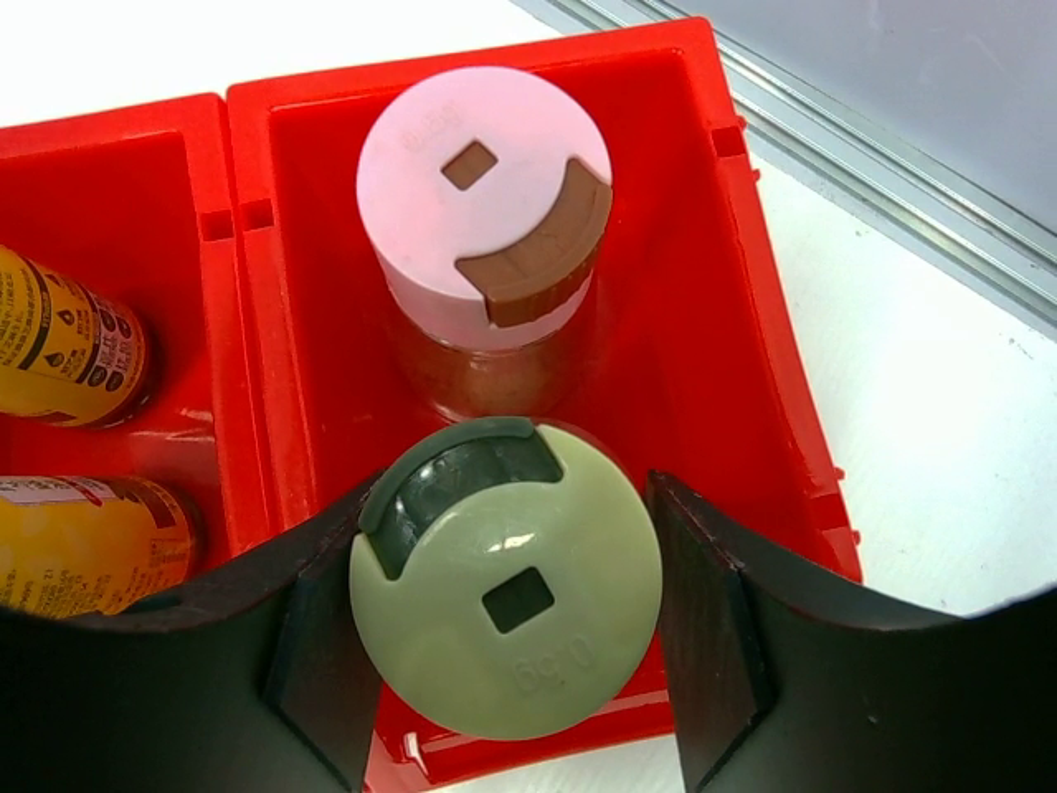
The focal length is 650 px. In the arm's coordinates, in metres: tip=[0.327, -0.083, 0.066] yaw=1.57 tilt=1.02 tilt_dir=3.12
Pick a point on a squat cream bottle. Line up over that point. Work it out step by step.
Squat cream bottle: at (514, 579)
Where the gripper would land: (522, 484)
Offset right in the picture ≈ -0.002 m
Offset up in the picture ≈ -0.015 m
Picture right, in the arm's axes = (cos(yaw), sin(yaw)) = (cos(1.57), sin(1.57)) = (0.001, 1.000)
Picture up, in the arm's axes = (-sin(yaw), cos(yaw)) = (-1.000, 0.001)
Move = offset right · picture right + offset up · picture up = -0.002 · (0.001, 1.000) + (-0.015) · (-1.000, 0.001) = (0.015, -0.002) m
New position = tip + move = (0.327, -0.083) + (0.015, -0.002) = (0.342, -0.085) m
Length of the move = √(0.015² + (-0.002)²) = 0.015 m
Lined up before moving (within 0.02 m)? 0.015 < 0.02, so yes
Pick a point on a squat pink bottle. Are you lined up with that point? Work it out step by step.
Squat pink bottle: at (481, 199)
Where the gripper would land: (522, 484)
Offset right in the picture ≈ -0.007 m
Offset up in the picture ≈ 0.048 m
Picture right, in the arm's axes = (cos(yaw), sin(yaw)) = (cos(1.57), sin(1.57)) = (0.001, 1.000)
Picture up, in the arm's axes = (-sin(yaw), cos(yaw)) = (-1.000, 0.001)
Move = offset right · picture right + offset up · picture up = -0.007 · (0.001, 1.000) + 0.048 · (-1.000, 0.001) = (-0.048, -0.007) m
New position = tip + move = (0.327, -0.083) + (-0.048, -0.007) = (0.279, -0.090) m
Length of the move = √((-0.048)² + (-0.007)²) = 0.049 m
Lined up (within 0.02 m)? 0.049 ≥ 0.02, so no
